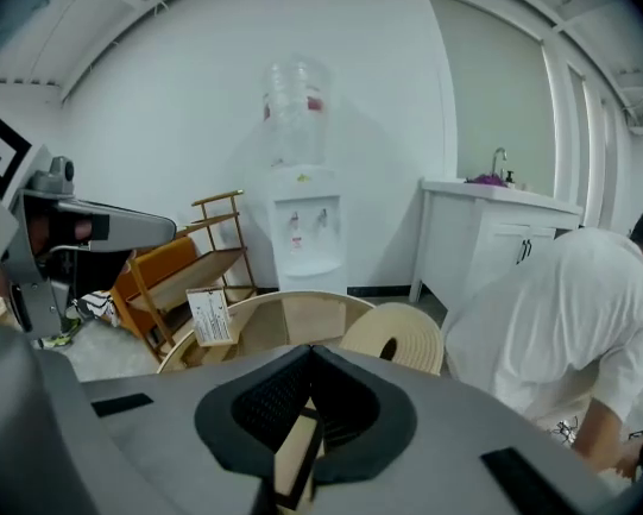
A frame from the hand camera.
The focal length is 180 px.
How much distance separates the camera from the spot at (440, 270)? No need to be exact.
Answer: about 88 centimetres
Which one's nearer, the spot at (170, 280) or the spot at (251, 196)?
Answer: the spot at (170, 280)
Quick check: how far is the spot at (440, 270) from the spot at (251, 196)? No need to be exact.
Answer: about 118 centimetres
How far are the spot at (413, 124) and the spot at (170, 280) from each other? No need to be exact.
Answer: about 154 centimetres
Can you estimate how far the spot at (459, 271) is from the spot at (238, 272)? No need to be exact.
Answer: about 134 centimetres
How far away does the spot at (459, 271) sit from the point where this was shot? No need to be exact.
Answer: about 71 centimetres
